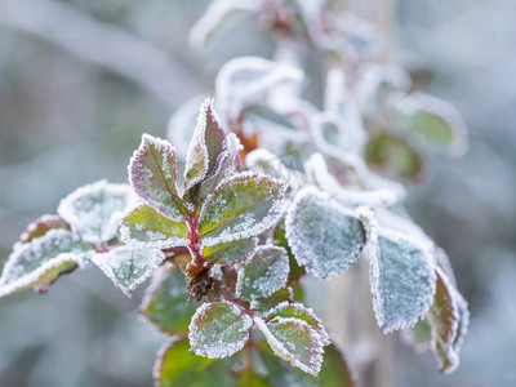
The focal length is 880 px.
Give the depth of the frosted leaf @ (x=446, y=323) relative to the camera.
Estimated at 22.7 cm.
